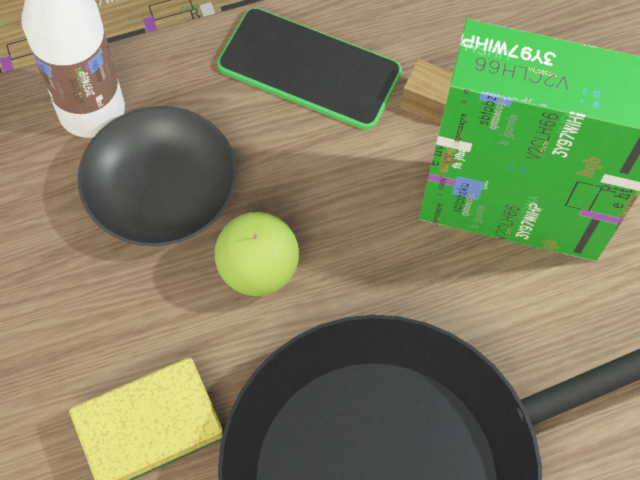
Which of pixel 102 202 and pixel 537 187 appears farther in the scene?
pixel 102 202

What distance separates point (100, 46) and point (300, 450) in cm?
35.8

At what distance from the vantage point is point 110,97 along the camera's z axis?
924 mm

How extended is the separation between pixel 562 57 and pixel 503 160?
0.310 ft

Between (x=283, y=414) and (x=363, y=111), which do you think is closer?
(x=283, y=414)

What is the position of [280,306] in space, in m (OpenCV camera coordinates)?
(-0.033, 0.055, 0.895)

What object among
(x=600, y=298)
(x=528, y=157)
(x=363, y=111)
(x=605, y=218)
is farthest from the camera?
(x=363, y=111)

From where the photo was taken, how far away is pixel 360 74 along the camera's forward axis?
3.215ft

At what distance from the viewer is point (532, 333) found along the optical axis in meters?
0.889

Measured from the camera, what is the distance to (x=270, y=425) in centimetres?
85.0

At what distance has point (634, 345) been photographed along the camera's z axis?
88.6 centimetres

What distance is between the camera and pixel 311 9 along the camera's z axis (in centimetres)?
101.8

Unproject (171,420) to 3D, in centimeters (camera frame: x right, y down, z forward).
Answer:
(-11.4, 13.9, 82.8)

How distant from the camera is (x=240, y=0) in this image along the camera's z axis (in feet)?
6.217

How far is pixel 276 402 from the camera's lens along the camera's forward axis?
84.9cm

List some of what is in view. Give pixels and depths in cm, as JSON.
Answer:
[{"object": "bowl", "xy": [157, 176], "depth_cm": 93.8}, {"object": "block", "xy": [427, 91], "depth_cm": 94.4}]

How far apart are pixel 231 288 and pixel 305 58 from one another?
0.232m

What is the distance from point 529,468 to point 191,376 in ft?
0.878
